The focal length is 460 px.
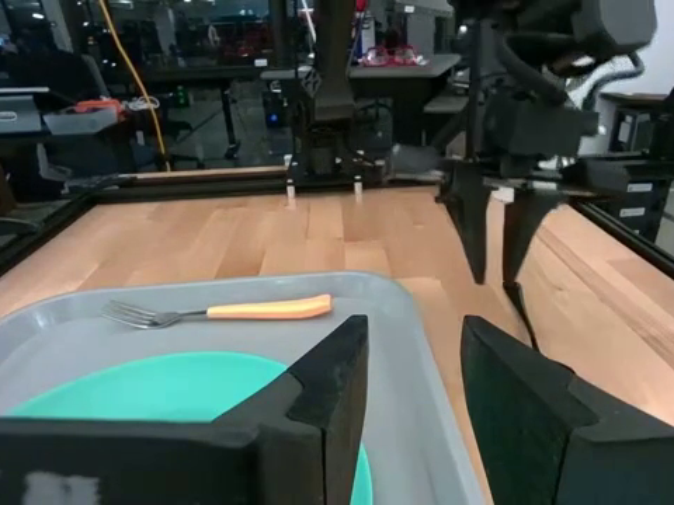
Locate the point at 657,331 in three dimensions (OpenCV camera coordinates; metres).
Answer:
(0.277, 0.069, 0.368)

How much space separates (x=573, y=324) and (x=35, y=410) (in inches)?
16.18

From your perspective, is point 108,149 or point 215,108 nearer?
point 108,149

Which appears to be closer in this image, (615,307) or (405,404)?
(405,404)

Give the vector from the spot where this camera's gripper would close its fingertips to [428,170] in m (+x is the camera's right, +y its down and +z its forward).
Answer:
(0.048, -0.080, 0.218)

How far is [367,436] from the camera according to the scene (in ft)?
0.956

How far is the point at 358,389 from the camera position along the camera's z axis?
88mm

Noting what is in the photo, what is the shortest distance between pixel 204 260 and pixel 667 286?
50.6 centimetres

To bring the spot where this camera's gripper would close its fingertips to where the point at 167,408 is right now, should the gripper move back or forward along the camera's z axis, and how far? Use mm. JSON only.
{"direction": "forward", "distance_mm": 208}

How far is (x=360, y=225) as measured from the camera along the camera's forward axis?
2.045 ft

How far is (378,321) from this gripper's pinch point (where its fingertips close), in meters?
0.304

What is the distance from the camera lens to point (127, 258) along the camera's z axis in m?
0.563

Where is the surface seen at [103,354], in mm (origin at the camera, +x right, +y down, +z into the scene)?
(-192, 84, 388)

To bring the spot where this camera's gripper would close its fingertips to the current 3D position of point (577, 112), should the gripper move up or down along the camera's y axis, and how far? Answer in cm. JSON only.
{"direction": "up", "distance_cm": 11.2}

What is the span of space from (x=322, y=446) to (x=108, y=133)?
2.189 meters

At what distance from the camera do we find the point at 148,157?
2.448 m

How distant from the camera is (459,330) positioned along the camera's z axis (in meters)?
0.392

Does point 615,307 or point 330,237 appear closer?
point 615,307

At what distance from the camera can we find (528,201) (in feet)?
1.132

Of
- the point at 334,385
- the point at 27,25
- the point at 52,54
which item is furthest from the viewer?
the point at 27,25

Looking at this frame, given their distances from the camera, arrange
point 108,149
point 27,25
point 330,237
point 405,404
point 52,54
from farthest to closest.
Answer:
point 27,25, point 52,54, point 108,149, point 330,237, point 405,404

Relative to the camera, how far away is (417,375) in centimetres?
32.5

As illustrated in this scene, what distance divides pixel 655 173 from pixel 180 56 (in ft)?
10.843

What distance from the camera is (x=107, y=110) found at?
1.882 metres

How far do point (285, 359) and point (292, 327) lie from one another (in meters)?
0.045

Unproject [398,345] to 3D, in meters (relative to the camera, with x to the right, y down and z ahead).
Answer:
(0.051, 0.077, 0.373)

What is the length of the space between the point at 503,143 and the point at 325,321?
214 millimetres
